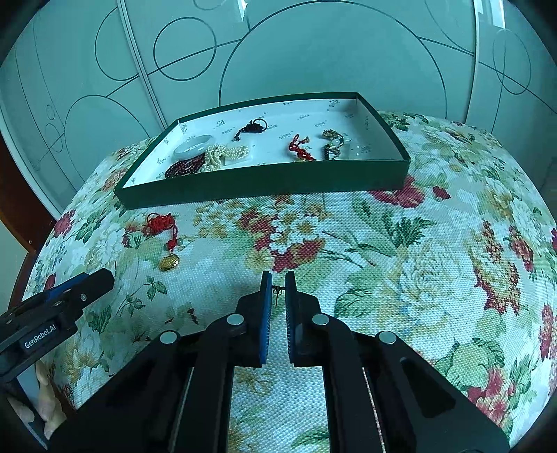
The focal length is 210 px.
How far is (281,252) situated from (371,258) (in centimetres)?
6.8

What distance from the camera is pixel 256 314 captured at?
85mm

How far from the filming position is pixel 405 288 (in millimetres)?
124

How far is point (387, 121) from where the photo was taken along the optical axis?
28.2 centimetres

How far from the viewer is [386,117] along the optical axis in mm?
291

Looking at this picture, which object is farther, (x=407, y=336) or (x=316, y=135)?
(x=316, y=135)

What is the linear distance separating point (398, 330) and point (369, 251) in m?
0.063

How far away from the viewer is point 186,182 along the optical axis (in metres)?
0.193

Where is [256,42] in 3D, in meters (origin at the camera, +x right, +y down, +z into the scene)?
(-0.041, -0.332, 0.285)

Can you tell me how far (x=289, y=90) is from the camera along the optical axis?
0.355 metres

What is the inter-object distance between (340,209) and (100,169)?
54.0 cm

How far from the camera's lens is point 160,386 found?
4.3cm

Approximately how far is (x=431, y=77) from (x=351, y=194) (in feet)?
1.187

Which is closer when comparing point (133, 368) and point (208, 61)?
point (133, 368)

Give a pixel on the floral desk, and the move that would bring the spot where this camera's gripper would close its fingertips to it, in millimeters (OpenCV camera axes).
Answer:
(400, 251), offset (91, -16, 13)

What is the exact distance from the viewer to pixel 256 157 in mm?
252

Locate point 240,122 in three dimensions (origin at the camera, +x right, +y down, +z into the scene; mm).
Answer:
(-65, -176, 337)

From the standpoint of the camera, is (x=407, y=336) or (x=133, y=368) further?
(x=407, y=336)

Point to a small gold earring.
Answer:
[277,292]
